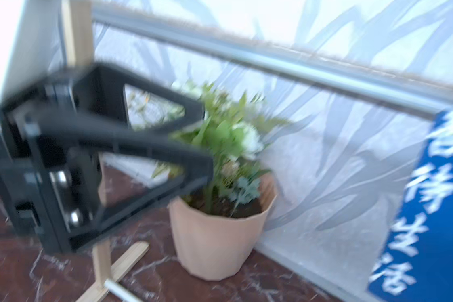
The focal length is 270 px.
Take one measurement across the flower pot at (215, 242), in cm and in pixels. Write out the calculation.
Actual size ≈ 17.9 cm
Edges: (174, 245), (265, 221)
Apparent size = √((265 − 174)² + (245 − 221)²) = 94 px
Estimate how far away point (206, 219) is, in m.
0.430
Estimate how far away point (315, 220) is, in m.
0.560
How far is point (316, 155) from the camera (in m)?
0.506
